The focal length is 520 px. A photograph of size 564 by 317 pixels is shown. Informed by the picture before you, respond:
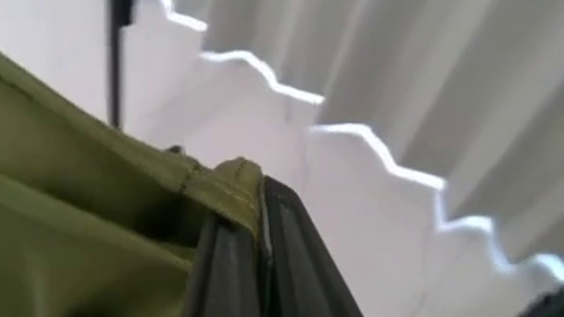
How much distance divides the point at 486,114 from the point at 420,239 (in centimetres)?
31.7

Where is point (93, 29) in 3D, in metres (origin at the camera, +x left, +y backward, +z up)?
(0.563, -1.520, 0.387)

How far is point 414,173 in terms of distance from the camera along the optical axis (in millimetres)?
1378

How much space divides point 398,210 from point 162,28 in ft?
2.917

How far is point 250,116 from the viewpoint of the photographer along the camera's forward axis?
4.681 feet

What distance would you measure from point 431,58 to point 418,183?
331 mm

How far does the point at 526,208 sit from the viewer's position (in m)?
1.221

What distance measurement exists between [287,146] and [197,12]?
0.551 meters

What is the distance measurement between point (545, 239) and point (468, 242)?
0.165 m

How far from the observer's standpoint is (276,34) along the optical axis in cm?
146.1

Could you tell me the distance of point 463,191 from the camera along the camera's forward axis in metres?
1.276

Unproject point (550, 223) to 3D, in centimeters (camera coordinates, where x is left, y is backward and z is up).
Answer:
(-56.5, -117.0, -14.2)

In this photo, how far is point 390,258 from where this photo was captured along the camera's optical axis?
1.217 m

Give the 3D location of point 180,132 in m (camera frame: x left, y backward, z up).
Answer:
(0.264, -1.328, 0.068)

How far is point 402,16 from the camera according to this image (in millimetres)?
1226

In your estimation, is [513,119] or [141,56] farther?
[141,56]

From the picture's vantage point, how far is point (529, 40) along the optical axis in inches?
43.12

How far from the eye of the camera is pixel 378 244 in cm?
123.8

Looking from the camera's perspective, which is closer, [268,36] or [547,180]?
[547,180]

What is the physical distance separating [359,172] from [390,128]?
13.1 cm
